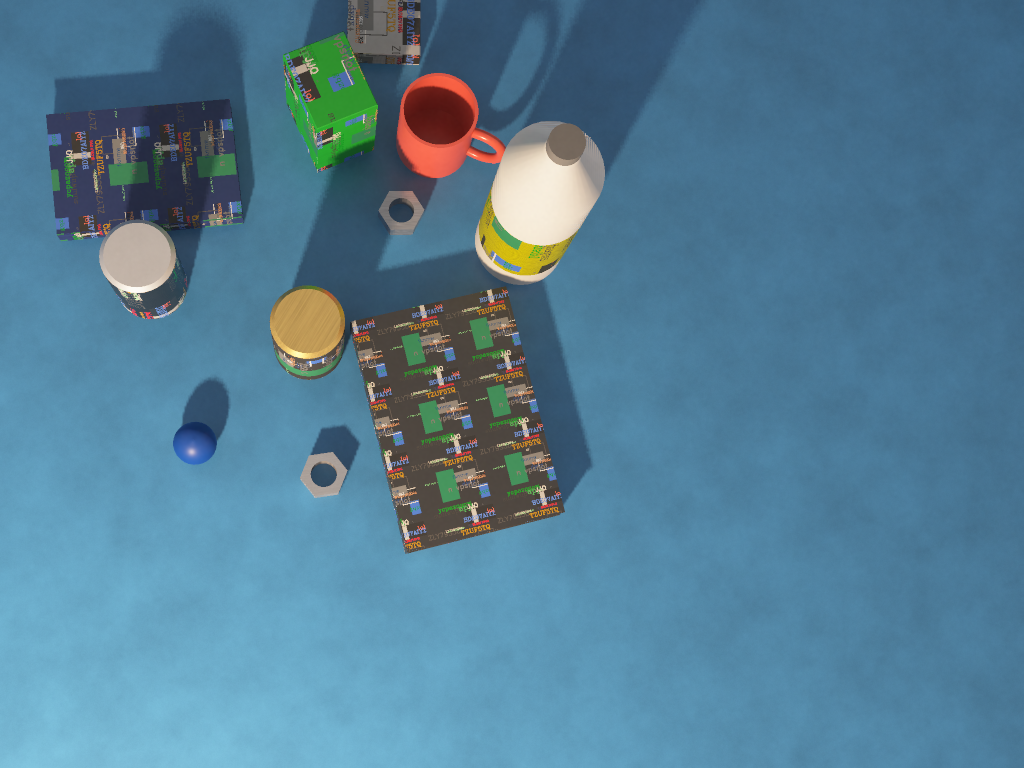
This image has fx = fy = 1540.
Question: Estimate how far from the lens the can located at [308, 332] is. (Unit: meters) Roughly is fine.
Answer: Approx. 1.4 metres

Question: Estimate how far from the lens point [771, 445] is. (Unit: meters) Roughly is fine.
Answer: Approx. 1.5 metres

Question: Estimate how far from the lens point [153, 580] is. (Unit: meters) Roughly is fine.
Answer: Approx. 1.4 metres

